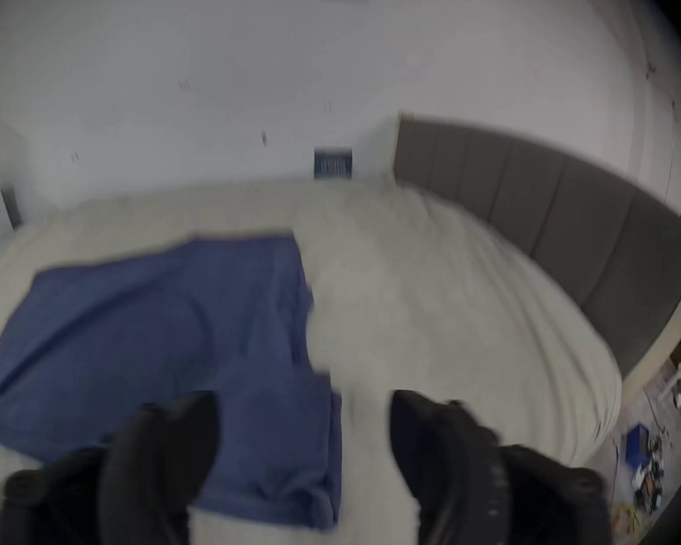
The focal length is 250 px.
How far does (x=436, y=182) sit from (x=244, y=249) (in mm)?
653

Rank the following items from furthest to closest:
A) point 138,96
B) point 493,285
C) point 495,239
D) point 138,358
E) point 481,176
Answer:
point 138,96
point 481,176
point 495,239
point 493,285
point 138,358

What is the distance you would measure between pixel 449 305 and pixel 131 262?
0.608m

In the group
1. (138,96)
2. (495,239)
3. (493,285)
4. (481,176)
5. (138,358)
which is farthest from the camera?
(138,96)

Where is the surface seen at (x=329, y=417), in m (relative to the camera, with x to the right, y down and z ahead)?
(-0.007, 0.142, 0.221)

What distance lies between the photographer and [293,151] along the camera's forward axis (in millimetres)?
1031

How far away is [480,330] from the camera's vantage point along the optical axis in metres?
0.341

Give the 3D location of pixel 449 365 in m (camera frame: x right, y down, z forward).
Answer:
(0.142, 0.116, 0.292)

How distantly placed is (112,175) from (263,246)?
104.4cm

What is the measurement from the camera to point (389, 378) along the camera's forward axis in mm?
274

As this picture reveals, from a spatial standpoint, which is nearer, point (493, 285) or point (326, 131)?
point (493, 285)

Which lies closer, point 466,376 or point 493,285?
point 466,376

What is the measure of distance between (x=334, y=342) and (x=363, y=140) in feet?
3.451

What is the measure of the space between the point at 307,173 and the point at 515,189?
2.876 ft

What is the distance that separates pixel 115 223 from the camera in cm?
55.9

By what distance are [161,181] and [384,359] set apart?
118.2cm

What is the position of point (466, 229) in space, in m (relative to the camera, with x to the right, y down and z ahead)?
(0.312, -0.106, 0.574)

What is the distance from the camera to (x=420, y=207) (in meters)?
0.730

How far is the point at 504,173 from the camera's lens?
1.665ft

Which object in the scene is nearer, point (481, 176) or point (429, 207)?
point (481, 176)

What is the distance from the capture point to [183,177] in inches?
36.90

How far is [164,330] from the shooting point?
28.3cm

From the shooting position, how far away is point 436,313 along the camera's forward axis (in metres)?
0.368
